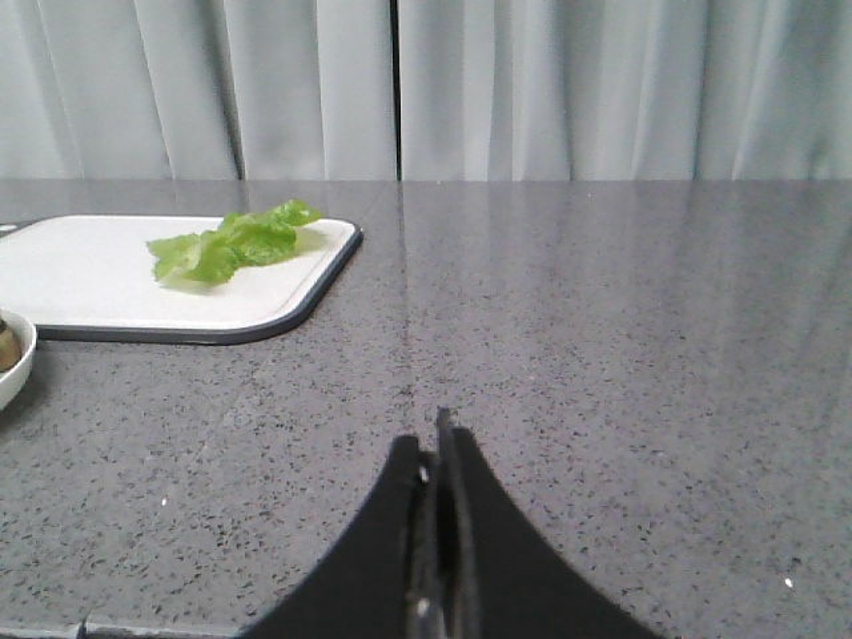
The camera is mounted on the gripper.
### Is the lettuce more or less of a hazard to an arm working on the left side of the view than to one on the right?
more

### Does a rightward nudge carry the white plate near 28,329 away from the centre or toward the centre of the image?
toward the centre

